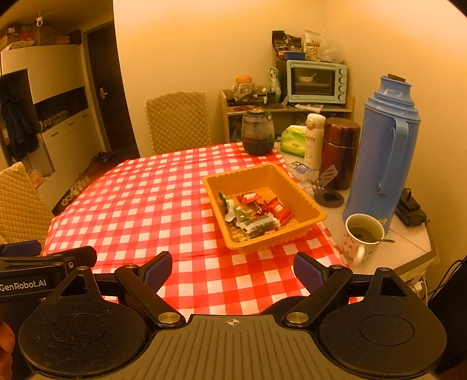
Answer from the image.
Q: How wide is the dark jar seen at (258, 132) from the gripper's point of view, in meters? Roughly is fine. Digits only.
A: 0.12
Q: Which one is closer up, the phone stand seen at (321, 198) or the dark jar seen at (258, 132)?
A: phone stand
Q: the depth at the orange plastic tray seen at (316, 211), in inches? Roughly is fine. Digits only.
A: 17
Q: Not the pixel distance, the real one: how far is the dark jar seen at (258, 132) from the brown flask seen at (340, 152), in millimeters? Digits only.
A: 320
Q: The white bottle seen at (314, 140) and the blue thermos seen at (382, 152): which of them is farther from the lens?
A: white bottle
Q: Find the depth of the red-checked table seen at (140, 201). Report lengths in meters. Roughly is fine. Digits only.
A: 0.63
